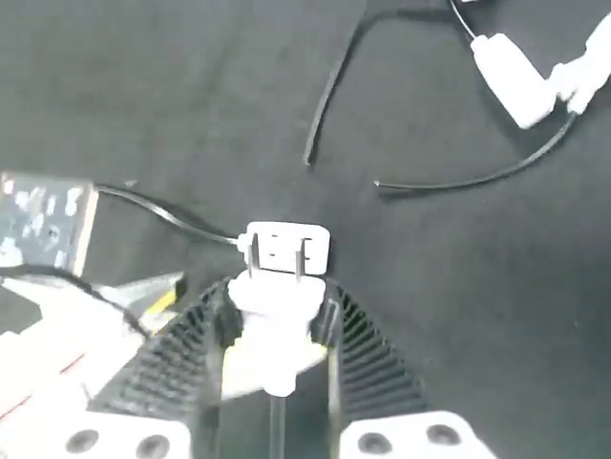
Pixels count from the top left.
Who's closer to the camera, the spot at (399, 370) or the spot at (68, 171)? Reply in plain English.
Of the spot at (399, 370) and the spot at (68, 171), the shallower in depth is the spot at (399, 370).
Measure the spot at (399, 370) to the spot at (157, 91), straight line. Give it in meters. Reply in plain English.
Taking depth into account, the spot at (399, 370) and the spot at (157, 91) are 0.279 m apart.
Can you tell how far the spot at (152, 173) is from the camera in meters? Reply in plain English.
The distance between the lens and the spot at (152, 173) is 0.308 m.
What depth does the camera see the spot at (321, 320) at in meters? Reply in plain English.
Measured from the camera, the spot at (321, 320) is 0.120 m away.
